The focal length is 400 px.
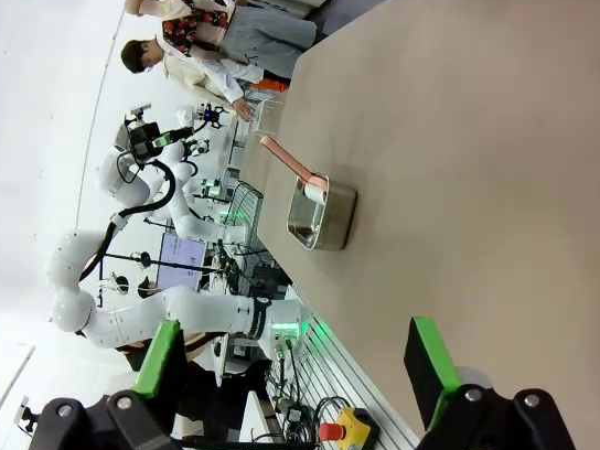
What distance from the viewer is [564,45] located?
286 millimetres

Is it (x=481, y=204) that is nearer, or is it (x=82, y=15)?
(x=481, y=204)

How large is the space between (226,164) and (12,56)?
300.2cm

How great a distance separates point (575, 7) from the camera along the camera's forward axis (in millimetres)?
269

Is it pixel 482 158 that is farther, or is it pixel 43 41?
pixel 43 41

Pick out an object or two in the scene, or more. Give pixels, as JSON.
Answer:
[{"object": "pan", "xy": [318, 213]}]

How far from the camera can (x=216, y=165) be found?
478.2cm

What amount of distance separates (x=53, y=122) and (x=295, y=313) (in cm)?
404.2

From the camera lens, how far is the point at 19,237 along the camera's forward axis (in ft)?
12.215

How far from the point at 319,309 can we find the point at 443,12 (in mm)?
532

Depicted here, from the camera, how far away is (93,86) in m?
3.938

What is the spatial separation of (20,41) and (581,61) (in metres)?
5.169

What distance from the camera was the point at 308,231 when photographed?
2.602 ft

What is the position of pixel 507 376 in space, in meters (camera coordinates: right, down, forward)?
(0.182, 0.133, 0.301)

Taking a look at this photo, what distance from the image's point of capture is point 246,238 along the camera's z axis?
7.414ft

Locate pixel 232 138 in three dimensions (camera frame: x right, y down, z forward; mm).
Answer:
(-801, -1020, 4599)

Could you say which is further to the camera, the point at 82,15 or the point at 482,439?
the point at 82,15

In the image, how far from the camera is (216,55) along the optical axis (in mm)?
2194
